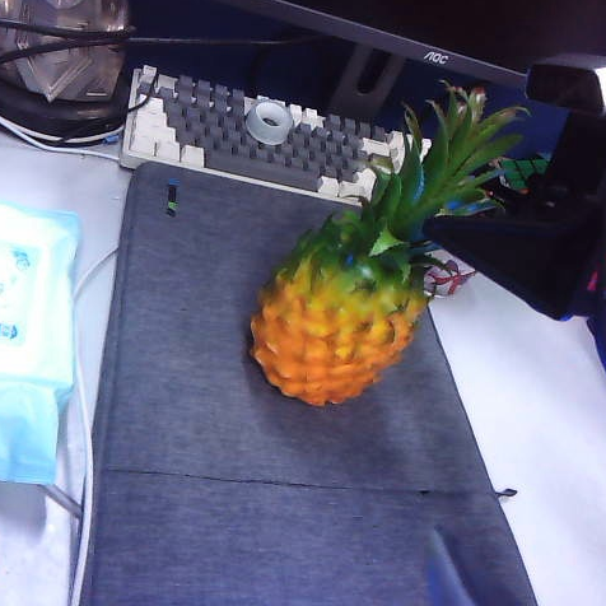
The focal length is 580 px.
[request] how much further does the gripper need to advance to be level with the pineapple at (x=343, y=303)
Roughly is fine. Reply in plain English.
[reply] Moving straight along its axis, the tool tip reaches the level of the pineapple at (x=343, y=303) after 236 mm.
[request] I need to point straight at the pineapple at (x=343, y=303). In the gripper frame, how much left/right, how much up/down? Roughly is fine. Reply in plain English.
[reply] The in-plane displacement from the gripper axis to the pineapple at (x=343, y=303) amounts to 55 mm to the right and 88 mm down.
